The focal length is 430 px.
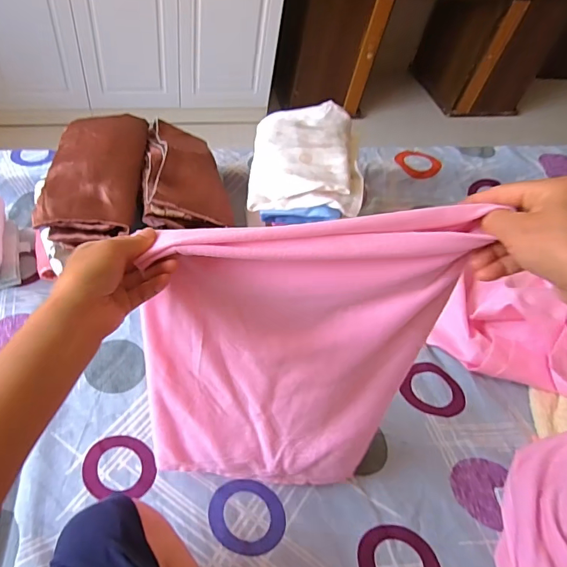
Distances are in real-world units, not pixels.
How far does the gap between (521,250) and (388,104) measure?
1834 mm

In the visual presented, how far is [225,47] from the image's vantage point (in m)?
1.514

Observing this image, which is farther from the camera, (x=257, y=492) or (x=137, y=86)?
(x=137, y=86)

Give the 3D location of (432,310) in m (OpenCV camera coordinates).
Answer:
(0.132, 0.026, 0.433)

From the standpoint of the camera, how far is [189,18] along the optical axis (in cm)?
142.3

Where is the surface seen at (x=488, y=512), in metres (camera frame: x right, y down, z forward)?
(0.254, 0.298, 0.606)

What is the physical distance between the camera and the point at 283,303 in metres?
0.395

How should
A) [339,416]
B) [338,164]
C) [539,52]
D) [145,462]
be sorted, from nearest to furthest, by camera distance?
[339,416] < [145,462] < [338,164] < [539,52]

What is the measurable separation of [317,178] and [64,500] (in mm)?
561

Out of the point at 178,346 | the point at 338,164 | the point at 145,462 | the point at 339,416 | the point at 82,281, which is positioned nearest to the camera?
the point at 82,281

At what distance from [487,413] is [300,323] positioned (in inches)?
16.85

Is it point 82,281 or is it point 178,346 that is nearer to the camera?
point 82,281

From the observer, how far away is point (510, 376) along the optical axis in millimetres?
726

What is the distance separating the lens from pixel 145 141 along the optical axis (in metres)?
0.721

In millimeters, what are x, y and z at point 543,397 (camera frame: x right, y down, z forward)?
(374, 173, 721)

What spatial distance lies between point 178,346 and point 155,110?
145.8 centimetres

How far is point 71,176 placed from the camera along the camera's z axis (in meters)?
0.614

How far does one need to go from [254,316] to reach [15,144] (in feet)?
5.419

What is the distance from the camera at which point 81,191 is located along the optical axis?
603 mm

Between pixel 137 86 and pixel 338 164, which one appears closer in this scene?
pixel 338 164

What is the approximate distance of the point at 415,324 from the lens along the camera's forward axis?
0.433 m

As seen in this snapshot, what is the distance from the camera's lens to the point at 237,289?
38.9 centimetres

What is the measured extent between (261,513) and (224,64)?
1497mm
